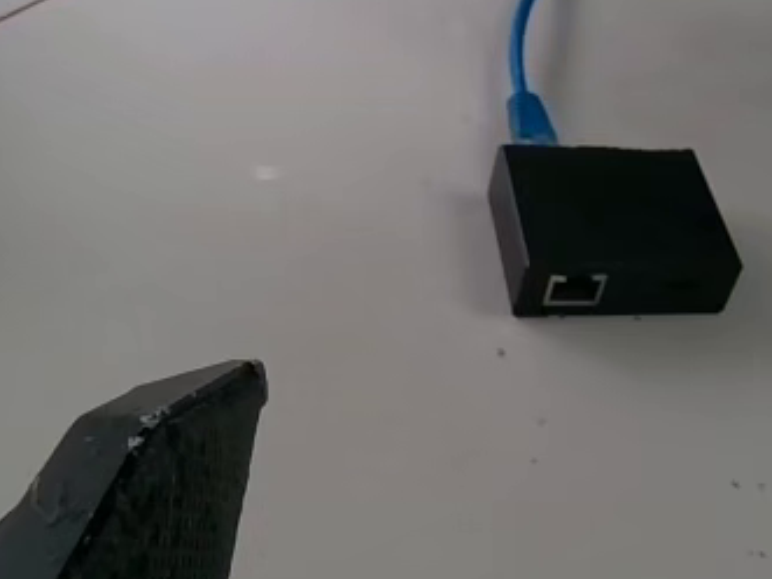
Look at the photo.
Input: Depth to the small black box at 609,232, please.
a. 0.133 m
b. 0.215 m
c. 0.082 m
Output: b.
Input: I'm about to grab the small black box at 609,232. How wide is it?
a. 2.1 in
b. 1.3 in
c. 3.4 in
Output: a.
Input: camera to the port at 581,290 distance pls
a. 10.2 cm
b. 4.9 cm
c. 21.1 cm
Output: c.
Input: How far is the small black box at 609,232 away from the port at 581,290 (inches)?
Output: 0.6 in
